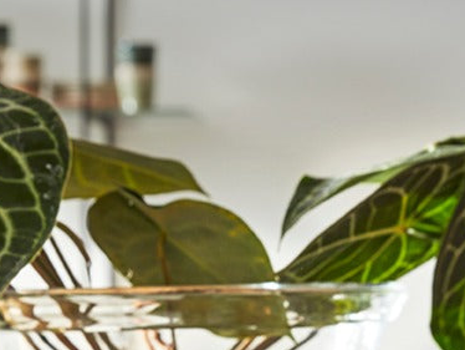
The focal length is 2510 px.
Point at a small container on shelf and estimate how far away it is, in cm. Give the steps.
Location: (134, 76)
Edges: (134, 41), (136, 112)
Size in pixels = sqrt((136 - 134)^2 + (112 - 41)^2) = 71 px
Actual size ≈ 9.4 cm
Depth = focal length * actual size / size in pixels = 2510 * 9.4 / 71 = 332.3 cm
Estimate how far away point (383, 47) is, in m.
3.452
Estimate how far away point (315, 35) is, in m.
3.456
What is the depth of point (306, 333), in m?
1.220
